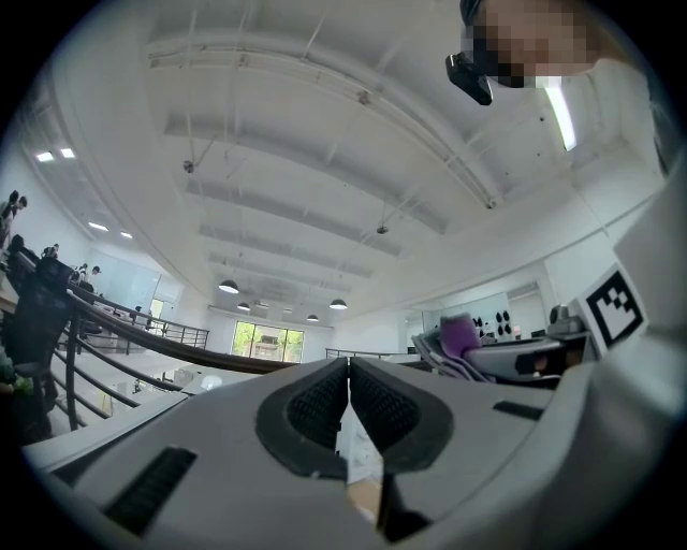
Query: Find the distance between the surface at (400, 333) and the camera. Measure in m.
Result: Maybe 4.44 m.
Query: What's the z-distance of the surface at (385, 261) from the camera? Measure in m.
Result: It's about 4.92 m away.
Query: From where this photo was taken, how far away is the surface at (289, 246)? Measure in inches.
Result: Maybe 178 in.
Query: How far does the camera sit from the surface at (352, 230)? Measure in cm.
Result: It's roughly 390 cm from the lens.
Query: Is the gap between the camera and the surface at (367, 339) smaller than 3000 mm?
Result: no
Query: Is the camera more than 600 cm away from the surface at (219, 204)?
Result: no
